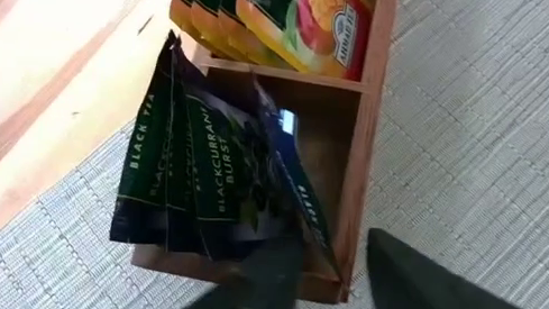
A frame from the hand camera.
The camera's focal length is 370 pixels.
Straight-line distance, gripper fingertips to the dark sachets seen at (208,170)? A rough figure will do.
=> Distance is 5cm.
